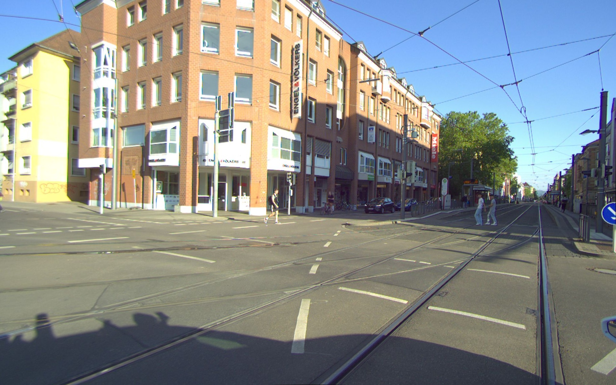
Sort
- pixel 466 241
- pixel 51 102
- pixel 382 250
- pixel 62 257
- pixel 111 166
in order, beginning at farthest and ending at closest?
pixel 51 102 > pixel 111 166 > pixel 466 241 > pixel 382 250 > pixel 62 257

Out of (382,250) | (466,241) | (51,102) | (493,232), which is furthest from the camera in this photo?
(51,102)

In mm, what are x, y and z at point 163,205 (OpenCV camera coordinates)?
(-11412, 804, 24533)

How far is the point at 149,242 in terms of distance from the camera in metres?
8.66

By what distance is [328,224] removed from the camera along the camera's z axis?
578 inches

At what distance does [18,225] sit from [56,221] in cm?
214

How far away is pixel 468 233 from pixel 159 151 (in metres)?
20.4

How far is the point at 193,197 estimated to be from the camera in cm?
2219

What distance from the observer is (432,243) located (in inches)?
385

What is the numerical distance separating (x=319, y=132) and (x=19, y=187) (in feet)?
107

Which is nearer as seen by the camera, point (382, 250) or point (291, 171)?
point (382, 250)

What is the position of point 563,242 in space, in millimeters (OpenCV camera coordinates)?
(7790, 1411, 9705)

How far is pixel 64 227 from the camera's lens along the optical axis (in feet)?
38.7

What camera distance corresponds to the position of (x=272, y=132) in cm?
2811

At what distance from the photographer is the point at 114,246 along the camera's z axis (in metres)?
7.89

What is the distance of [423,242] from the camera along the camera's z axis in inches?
382

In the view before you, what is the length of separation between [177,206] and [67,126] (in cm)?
2193

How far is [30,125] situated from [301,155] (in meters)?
28.3

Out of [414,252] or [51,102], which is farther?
[51,102]

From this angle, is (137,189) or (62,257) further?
(137,189)

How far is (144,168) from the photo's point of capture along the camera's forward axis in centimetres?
2445

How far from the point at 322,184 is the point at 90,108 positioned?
22899 mm

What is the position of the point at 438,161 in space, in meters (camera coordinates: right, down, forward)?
(29.86, -7.52, 73.51)
